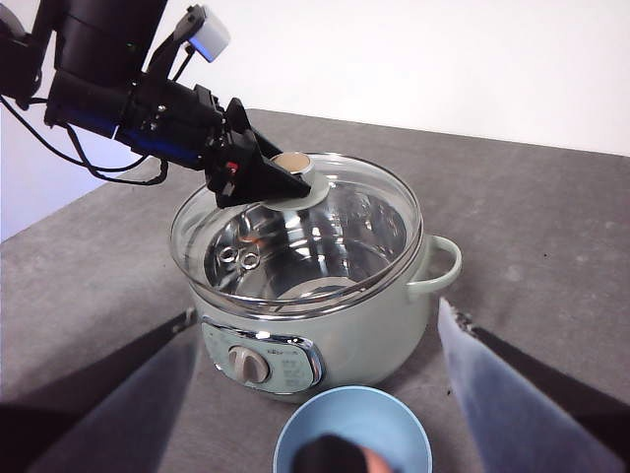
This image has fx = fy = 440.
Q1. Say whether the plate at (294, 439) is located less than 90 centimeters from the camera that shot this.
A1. Yes.

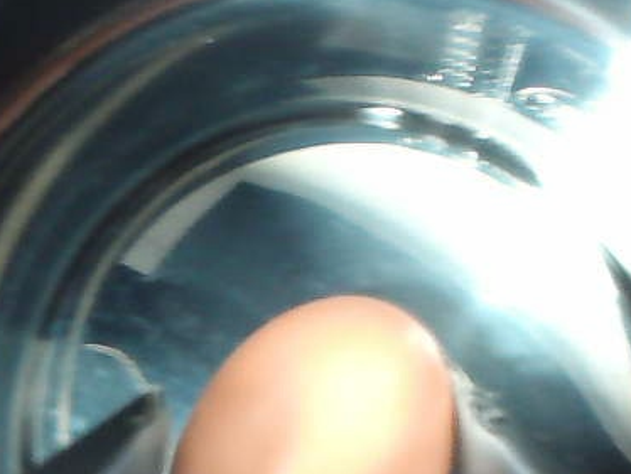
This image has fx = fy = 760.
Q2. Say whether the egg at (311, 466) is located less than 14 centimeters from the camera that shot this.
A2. Yes.

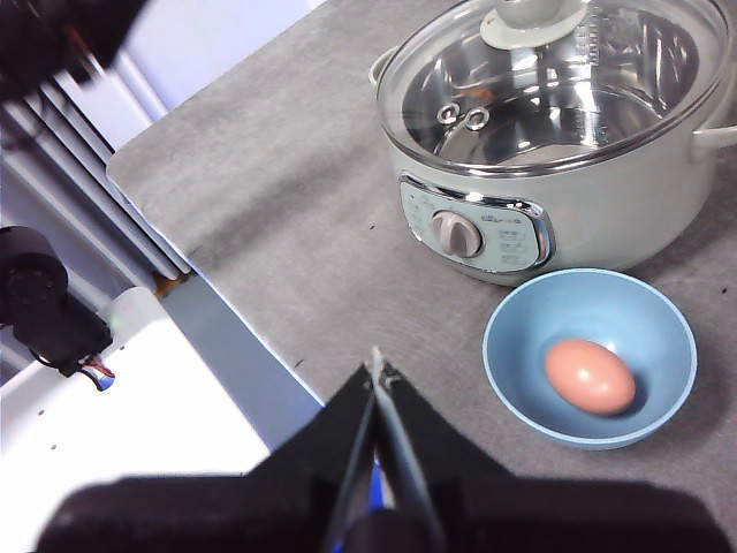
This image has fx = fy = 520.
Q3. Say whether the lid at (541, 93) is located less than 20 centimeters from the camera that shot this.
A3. No.

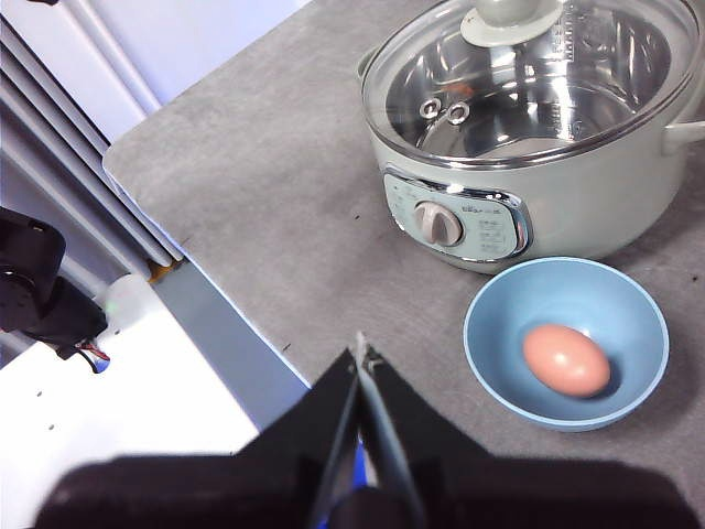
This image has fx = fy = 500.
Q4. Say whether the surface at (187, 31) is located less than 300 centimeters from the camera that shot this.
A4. Yes.

